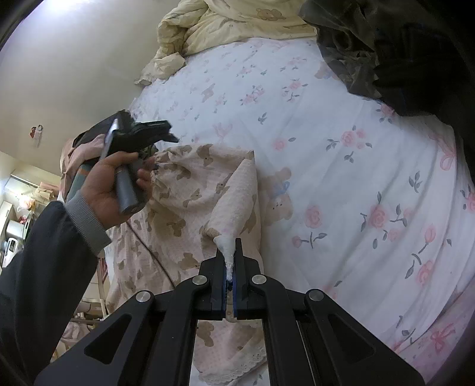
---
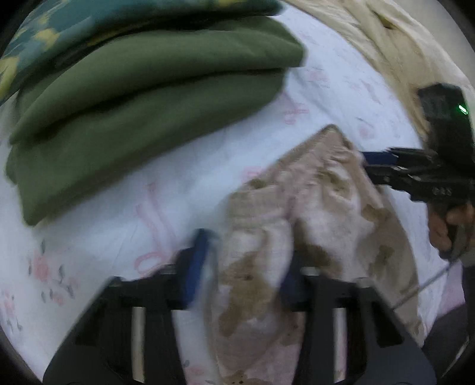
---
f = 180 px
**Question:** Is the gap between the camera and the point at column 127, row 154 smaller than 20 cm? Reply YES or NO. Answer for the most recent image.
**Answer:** YES

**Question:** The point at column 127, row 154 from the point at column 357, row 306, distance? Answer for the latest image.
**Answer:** 13.6 cm

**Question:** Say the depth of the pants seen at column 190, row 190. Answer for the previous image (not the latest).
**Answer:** 32.1 cm

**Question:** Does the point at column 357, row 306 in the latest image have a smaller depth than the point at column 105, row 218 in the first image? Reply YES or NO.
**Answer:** YES

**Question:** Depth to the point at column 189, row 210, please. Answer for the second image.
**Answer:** 11.5 cm

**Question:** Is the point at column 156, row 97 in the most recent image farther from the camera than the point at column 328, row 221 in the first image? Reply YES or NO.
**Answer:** NO

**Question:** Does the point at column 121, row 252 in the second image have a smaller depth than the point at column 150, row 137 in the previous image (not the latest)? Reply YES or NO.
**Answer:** YES

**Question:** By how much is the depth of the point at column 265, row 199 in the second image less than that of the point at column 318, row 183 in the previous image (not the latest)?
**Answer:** 7.3 cm

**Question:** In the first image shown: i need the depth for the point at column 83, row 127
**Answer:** 114.0 cm

